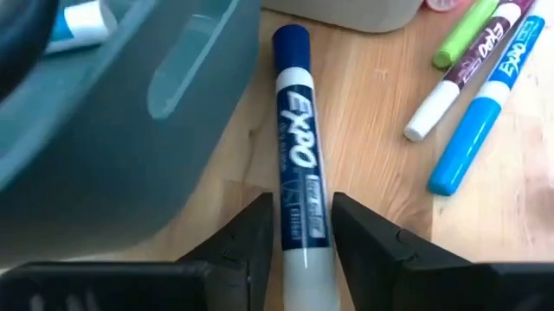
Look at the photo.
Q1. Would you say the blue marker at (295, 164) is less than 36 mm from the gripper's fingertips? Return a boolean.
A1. True

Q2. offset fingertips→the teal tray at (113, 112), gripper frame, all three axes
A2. Left: 48 mm, up: 43 mm, back: 33 mm

